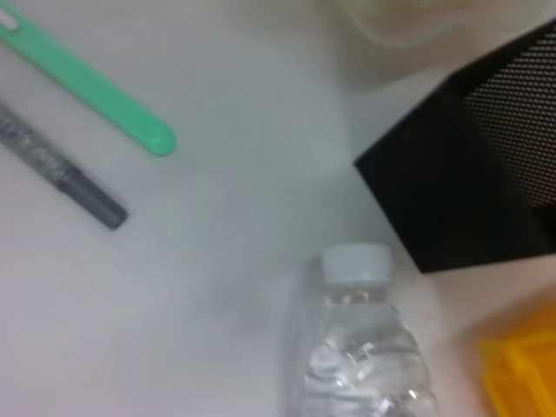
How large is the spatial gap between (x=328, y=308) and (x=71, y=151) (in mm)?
148

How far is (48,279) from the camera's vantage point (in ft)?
0.815

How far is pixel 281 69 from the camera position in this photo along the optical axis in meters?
0.293

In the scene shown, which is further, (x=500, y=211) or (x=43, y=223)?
(x=43, y=223)

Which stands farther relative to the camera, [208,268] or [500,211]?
[208,268]

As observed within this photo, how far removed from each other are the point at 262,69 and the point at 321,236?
0.322ft

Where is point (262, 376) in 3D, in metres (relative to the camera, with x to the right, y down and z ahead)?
(-0.010, 0.081, 0.257)

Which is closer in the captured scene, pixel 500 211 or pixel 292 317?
pixel 500 211

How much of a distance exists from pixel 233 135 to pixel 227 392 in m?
0.129

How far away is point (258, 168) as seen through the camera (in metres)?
0.278

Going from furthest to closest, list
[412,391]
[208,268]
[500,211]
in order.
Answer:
[208,268]
[412,391]
[500,211]

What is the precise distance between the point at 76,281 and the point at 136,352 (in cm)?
4.4

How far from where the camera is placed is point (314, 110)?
0.955 ft

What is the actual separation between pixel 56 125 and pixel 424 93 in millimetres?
200

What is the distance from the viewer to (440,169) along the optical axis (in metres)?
0.215

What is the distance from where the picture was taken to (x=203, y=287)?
260mm

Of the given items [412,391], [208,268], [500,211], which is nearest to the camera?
[500,211]

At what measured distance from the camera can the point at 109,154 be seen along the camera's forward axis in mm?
266

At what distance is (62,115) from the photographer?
0.265 metres

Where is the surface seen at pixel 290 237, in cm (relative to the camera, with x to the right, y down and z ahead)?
(0.4, 1.4, 27.4)

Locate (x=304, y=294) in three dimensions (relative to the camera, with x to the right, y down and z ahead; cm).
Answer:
(1.1, 4.4, 26.8)

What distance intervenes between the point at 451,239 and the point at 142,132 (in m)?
0.156

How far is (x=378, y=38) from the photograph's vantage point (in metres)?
0.306
